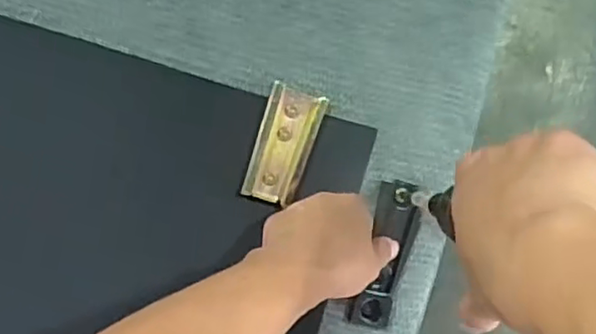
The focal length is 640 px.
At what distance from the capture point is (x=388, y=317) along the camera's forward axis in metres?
0.523

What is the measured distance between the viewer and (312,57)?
0.503m

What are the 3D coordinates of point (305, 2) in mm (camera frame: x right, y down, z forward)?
(6, -129, 496)

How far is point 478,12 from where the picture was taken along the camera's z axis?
1.733 ft

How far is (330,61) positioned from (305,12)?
42mm

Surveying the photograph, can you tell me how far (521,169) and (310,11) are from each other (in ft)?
0.820

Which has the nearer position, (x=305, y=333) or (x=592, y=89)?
(x=305, y=333)

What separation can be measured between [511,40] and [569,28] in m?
0.069

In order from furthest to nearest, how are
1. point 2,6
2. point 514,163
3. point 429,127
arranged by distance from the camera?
point 429,127
point 2,6
point 514,163

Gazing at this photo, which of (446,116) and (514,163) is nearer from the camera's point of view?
(514,163)

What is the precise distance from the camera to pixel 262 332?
35.0 cm

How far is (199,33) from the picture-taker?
0.494 metres

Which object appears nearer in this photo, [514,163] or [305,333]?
[514,163]

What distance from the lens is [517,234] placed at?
26.6cm

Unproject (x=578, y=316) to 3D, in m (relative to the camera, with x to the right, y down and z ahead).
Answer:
(0.095, 0.051, 0.216)

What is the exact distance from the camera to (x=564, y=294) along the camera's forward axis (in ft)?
0.735

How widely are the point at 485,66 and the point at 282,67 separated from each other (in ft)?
0.565

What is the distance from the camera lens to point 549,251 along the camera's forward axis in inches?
9.55

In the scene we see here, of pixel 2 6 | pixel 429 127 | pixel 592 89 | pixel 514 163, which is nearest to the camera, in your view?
pixel 514 163

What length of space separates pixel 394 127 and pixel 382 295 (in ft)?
0.448

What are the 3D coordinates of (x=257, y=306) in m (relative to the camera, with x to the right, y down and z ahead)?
(-0.022, 0.075, 0.342)

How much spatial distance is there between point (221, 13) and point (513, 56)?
1.119 ft

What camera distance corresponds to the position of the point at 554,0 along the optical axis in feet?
2.239
